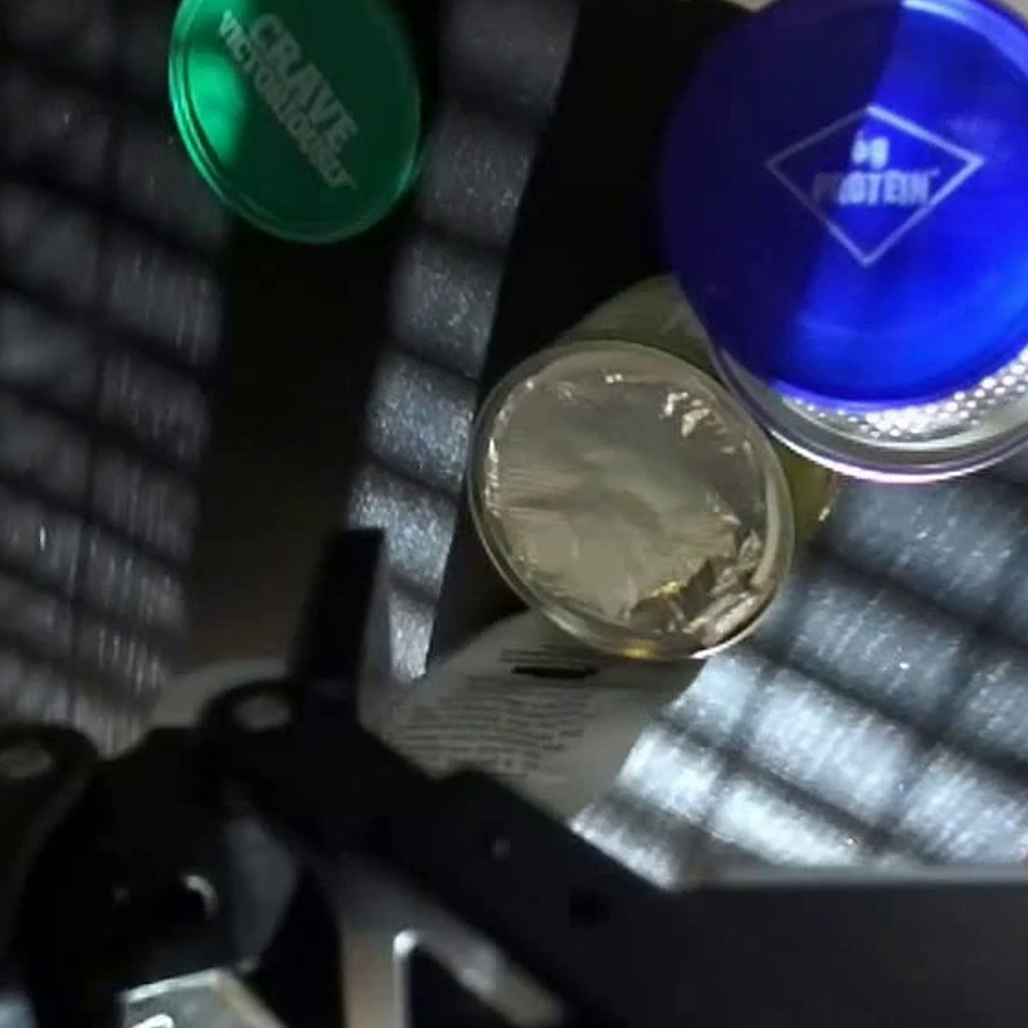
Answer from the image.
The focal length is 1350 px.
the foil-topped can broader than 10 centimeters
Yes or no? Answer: No
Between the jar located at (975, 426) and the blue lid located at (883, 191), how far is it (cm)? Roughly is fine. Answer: 9 centimeters
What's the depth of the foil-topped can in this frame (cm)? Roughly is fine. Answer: 33 centimeters
